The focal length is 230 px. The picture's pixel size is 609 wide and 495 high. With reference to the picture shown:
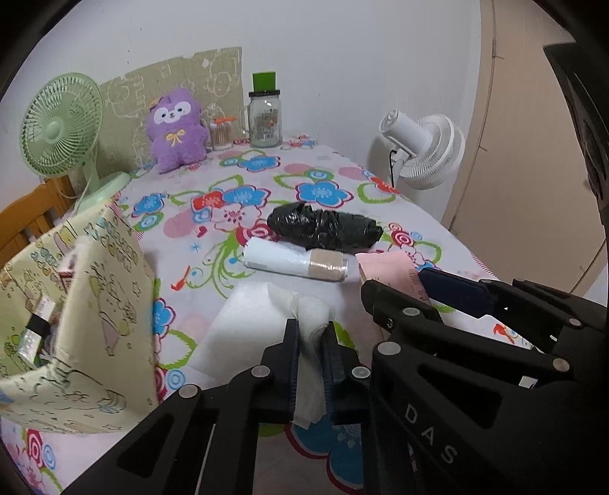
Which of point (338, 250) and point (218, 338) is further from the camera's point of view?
point (338, 250)

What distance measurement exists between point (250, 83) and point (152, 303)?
1.966 feet

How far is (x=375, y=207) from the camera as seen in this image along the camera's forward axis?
30.2cm

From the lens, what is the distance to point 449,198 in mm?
1103

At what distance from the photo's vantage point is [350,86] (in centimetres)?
57.2

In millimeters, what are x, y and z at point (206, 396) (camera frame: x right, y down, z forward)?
(-35, 46, 68)

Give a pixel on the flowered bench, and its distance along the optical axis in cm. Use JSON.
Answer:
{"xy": [324, 160], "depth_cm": 43.0}

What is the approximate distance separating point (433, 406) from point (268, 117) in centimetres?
55.5

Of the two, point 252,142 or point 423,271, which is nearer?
point 423,271

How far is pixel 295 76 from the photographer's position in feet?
1.648

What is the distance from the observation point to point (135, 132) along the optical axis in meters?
0.418

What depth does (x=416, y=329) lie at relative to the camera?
0.237 feet

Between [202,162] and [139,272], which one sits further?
[202,162]

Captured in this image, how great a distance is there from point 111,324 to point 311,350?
0.382ft

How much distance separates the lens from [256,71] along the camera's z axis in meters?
0.455

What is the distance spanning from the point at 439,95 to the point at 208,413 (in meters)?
1.151

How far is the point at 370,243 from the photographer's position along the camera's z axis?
0.710 feet

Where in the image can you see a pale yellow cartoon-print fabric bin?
[95,324]

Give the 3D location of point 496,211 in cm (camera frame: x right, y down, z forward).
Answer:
(91.1, -25.9, 82.6)
